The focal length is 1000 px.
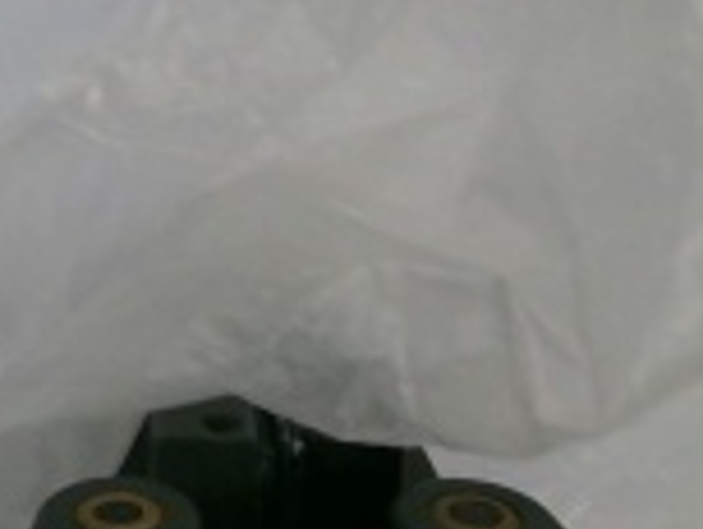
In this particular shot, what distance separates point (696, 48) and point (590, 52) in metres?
0.020

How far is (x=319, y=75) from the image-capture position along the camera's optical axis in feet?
0.456

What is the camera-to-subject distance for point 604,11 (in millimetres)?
171

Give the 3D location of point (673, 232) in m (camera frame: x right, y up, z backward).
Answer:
(0.048, 0.004, -0.168)

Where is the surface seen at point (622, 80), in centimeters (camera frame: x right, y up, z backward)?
(4.1, 2.8, -17.1)

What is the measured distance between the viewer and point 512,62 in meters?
0.159

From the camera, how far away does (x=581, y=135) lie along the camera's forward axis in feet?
0.536

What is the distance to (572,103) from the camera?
164 millimetres

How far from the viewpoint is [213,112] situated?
0.127m

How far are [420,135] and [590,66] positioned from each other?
0.124ft

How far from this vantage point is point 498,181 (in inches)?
5.93

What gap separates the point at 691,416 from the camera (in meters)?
0.172

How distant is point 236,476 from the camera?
0.079 meters

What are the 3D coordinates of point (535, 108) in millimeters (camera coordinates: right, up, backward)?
(26, 23, -160)
